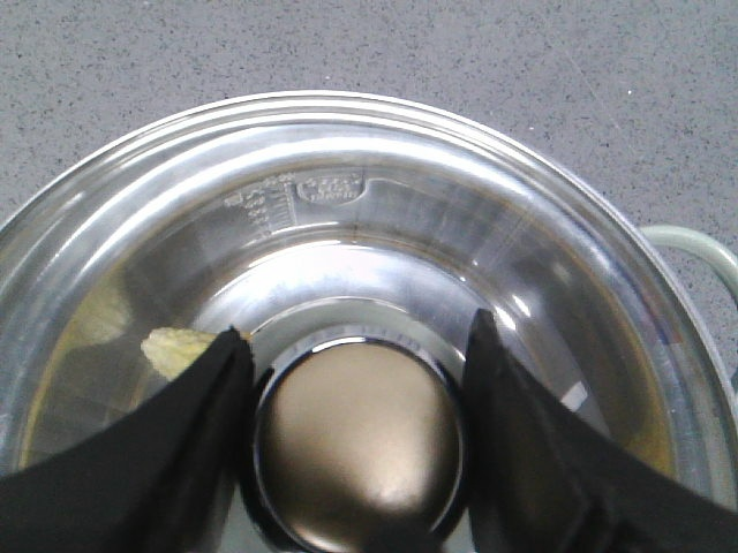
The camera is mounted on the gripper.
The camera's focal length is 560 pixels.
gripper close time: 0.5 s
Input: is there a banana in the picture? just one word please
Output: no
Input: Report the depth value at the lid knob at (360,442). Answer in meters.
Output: 0.100
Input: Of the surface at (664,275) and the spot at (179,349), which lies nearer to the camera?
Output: surface at (664,275)
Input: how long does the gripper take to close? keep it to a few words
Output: 0.5 s
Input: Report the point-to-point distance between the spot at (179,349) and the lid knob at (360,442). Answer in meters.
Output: 0.149
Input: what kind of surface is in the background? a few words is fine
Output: a grey speckled surface
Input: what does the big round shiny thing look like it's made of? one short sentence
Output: it looks like it's made of shiny metal, maybe with some glass.
